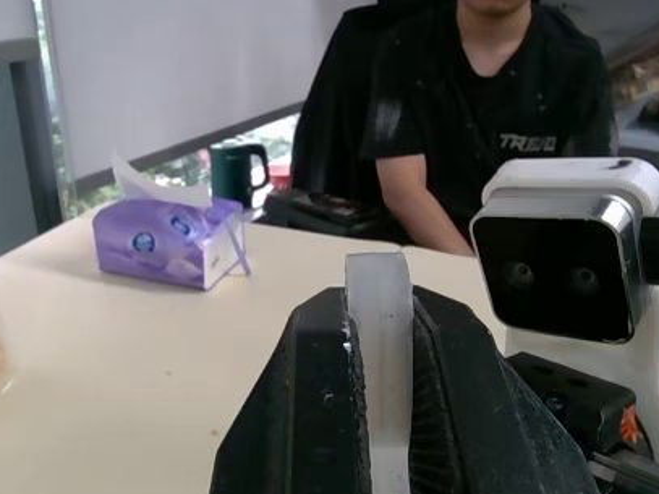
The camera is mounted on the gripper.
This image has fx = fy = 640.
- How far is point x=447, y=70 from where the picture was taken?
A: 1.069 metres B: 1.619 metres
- A
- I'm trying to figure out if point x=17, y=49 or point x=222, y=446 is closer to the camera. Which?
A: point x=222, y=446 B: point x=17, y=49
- A
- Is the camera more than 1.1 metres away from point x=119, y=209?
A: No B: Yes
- A
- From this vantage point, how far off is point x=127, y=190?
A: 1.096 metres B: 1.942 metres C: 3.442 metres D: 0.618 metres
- D
